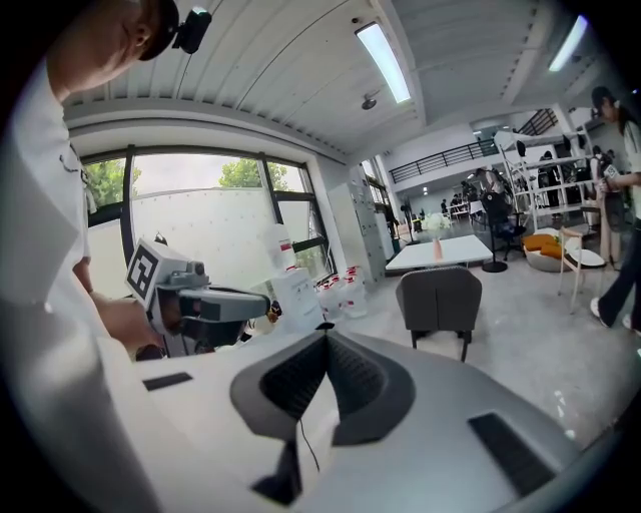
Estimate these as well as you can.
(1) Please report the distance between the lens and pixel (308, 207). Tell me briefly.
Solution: From the viewpoint of this photo, pixel (308, 207) is 2.690m away.
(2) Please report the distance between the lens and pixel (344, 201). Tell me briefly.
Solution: From the viewpoint of this photo, pixel (344, 201) is 2.357m away.
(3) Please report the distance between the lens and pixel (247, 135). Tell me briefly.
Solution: From the viewpoint of this photo, pixel (247, 135) is 1.469m away.
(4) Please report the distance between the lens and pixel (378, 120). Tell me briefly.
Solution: From the viewpoint of this photo, pixel (378, 120) is 2.121m away.
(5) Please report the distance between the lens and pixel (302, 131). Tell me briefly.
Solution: From the viewpoint of this photo, pixel (302, 131) is 2.095m away.
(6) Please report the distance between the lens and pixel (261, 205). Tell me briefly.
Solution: From the viewpoint of this photo, pixel (261, 205) is 1.921m away.
